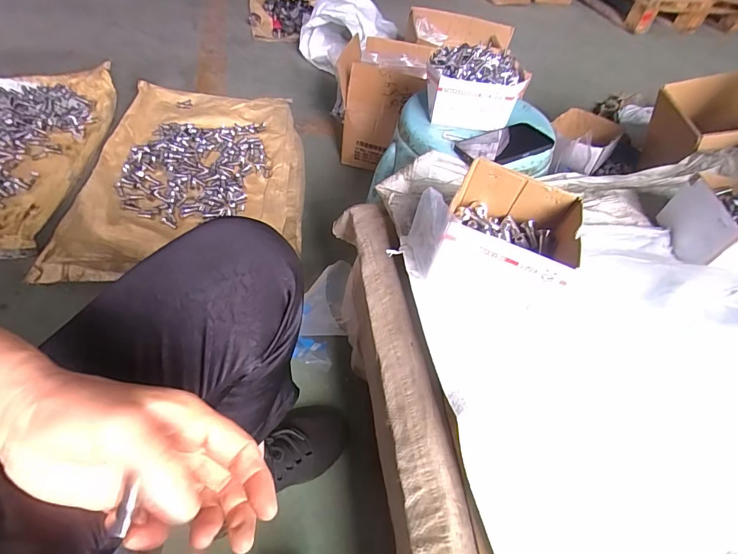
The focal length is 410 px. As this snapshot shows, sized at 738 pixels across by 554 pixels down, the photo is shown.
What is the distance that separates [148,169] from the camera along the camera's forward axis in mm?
1072

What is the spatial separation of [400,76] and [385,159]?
299 mm

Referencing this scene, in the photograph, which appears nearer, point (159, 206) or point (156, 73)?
point (159, 206)

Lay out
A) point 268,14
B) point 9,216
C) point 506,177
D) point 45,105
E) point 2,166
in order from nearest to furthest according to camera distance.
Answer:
point 506,177
point 9,216
point 2,166
point 45,105
point 268,14

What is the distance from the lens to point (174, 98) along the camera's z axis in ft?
4.257

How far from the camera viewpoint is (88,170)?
3.377ft

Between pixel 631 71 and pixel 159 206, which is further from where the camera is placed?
pixel 631 71

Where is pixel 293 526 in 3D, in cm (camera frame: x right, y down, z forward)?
(-10.8, 35.6, 58.5)

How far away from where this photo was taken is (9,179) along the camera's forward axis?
98.8 cm

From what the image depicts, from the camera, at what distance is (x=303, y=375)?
0.727 meters

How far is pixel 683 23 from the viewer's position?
2.111 metres

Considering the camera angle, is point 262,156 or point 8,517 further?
point 262,156

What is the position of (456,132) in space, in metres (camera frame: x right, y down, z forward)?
(0.149, -0.245, 0.695)

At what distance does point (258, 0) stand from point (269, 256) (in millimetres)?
2183

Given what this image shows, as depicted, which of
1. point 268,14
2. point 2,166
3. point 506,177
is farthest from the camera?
point 268,14

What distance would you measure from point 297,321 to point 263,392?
3.38 inches

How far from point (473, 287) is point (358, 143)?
0.782 metres

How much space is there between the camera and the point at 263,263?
0.357 metres

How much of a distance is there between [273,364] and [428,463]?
0.564 feet

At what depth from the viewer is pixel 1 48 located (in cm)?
157.7

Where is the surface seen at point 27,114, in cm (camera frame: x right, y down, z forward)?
(-99.0, -47.0, 118.5)

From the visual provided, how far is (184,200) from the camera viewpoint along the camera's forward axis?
101.1 cm

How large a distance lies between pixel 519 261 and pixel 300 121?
1165 millimetres
